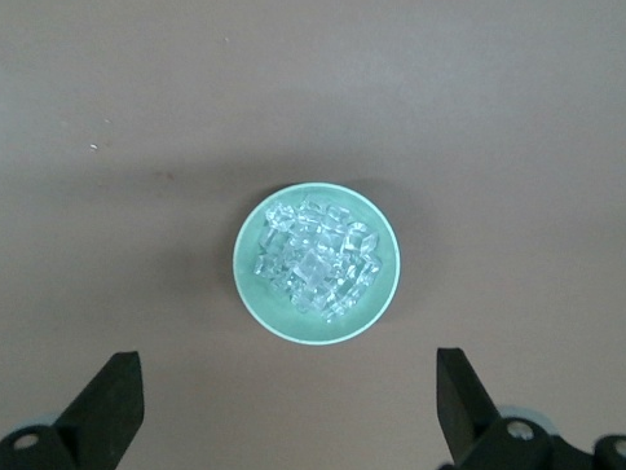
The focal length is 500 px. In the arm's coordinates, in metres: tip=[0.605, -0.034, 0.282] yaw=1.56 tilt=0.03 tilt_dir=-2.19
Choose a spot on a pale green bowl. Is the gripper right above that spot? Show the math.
Pale green bowl: at (272, 307)
Going straight down, the gripper lands at: (314, 216)
Gap right in the picture ≈ -0.037 m
Gap up in the picture ≈ -0.073 m
Picture right, in the arm's axes = (cos(yaw), sin(yaw)) = (cos(1.56), sin(1.56)) = (0.011, 1.000)
Picture up, in the arm's axes = (-sin(yaw), cos(yaw)) = (-1.000, 0.011)
Move = gap right × picture right + gap up × picture up = -0.037 × (0.011, 1.000) + (-0.073) × (-1.000, 0.011) = (0.073, -0.038) m
Target = tip + move = (0.605, -0.034) + (0.073, -0.038) = (0.678, -0.072) m
Length of the move = √(0.073² + (-0.038)²) = 0.082 m
Lined up (within 0.02 m)? 0.082 ≥ 0.02, so no
